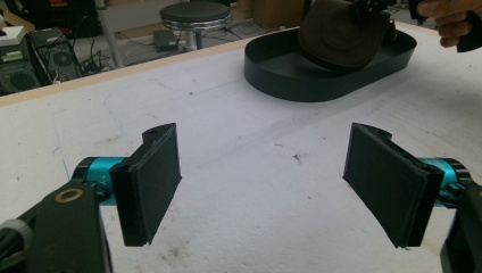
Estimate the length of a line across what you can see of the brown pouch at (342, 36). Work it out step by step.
Physical size ≈ 10.6 cm
Endpoints: (300, 24), (379, 47)
Size in pixels = √((379 − 300)² + (47 − 24)²) = 82 px
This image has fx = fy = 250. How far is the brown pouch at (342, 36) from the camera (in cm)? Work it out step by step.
Distance from the camera = focal length × physical size ÷ size in pixels = 250 × 10.6 ÷ 82 = 32.3 cm
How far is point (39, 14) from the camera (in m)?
1.942
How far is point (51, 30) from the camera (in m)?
1.346
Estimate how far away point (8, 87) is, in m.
1.075
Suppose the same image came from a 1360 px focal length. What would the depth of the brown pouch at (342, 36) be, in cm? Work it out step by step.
Distance from the camera = focal length × physical size ÷ size in pixels = 1360 × 10.6 ÷ 82 = 175.8 cm
